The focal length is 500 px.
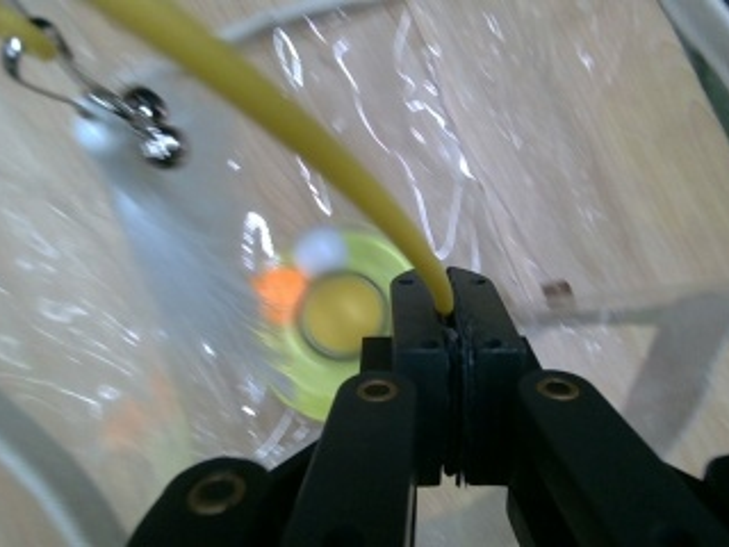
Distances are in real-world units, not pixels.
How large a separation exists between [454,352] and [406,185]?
237mm

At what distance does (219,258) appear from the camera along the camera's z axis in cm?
29.7

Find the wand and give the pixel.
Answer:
(258,108)

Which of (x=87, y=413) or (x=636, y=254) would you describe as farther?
(x=636, y=254)

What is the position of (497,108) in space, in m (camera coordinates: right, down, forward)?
(0.089, -0.110, 0.323)

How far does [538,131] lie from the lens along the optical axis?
0.33 meters

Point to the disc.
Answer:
(338,315)

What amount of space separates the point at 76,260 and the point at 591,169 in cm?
32.6

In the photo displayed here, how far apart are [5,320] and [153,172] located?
114 millimetres

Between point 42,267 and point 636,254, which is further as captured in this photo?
point 636,254

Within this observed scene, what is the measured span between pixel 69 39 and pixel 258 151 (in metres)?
0.13

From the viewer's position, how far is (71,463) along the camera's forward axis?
0.926 feet

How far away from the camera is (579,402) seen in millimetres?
68

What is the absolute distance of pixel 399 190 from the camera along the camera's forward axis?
0.31 m

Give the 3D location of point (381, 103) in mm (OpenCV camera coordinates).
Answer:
(11, -108, 314)

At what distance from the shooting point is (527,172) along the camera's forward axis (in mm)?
322

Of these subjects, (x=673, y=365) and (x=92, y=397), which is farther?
(x=92, y=397)

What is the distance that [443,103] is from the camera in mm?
319

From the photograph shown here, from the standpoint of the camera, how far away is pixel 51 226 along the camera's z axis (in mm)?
291
